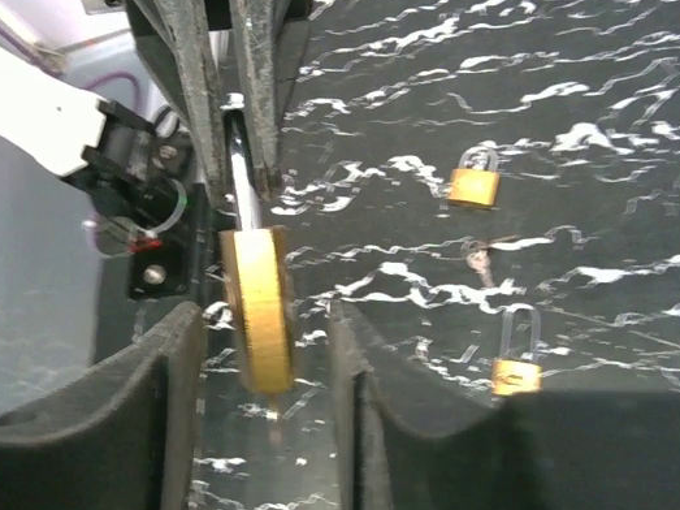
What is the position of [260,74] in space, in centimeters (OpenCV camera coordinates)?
(-1.9, -4.3, 13.1)

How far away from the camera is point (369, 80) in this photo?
1.938ft

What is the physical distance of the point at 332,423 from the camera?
463 mm

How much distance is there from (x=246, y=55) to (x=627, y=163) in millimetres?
431

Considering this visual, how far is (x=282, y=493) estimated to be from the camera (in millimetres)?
453

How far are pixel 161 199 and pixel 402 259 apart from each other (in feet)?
0.814

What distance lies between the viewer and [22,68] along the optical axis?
42.1 cm

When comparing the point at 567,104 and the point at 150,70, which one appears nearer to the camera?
the point at 150,70

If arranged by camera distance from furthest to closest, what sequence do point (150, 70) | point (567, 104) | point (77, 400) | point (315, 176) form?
point (315, 176) > point (567, 104) > point (150, 70) > point (77, 400)

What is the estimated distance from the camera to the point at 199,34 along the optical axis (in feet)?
0.424

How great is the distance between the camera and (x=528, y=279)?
46.4cm

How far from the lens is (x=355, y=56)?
609 millimetres

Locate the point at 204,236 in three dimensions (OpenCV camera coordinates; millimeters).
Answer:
(-141, -20, 575)

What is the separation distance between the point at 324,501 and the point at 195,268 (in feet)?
0.826

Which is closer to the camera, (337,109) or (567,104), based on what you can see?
(567,104)

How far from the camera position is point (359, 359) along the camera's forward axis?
0.101 meters

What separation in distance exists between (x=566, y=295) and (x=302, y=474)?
0.251 m

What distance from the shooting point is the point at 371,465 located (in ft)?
0.236

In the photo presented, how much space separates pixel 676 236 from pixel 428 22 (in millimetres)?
319

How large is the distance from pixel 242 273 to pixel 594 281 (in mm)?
382

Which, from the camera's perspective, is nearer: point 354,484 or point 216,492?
point 354,484

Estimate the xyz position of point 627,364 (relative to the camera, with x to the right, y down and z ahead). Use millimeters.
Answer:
(204, 78, 420)

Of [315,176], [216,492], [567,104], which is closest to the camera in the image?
[216,492]
